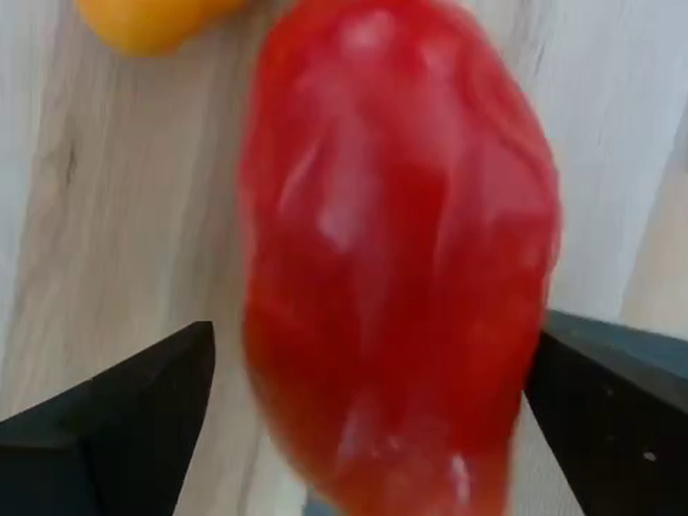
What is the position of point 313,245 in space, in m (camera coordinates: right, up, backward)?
(-0.006, 0.002, -0.089)

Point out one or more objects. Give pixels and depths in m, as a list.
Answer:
- red fruit (394,228): 0.086 m

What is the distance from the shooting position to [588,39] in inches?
5.45

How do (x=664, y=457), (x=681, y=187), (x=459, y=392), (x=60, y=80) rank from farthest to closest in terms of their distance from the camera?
(x=681, y=187) → (x=60, y=80) → (x=459, y=392) → (x=664, y=457)

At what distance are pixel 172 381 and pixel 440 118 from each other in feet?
0.221

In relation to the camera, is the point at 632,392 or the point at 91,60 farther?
the point at 91,60

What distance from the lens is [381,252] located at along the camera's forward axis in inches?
3.41

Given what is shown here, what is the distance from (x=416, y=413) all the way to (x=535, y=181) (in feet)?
0.169

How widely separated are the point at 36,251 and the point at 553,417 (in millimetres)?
140

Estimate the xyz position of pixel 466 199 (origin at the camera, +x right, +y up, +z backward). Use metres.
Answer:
(0.023, 0.011, -0.088)

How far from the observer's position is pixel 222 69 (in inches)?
5.08

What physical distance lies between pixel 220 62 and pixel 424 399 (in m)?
0.104

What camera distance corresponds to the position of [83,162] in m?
0.128

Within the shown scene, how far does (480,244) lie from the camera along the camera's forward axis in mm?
89

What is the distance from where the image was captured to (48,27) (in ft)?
0.404

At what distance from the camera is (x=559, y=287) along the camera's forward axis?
0.145 m

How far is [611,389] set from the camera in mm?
79

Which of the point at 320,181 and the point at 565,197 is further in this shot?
the point at 565,197
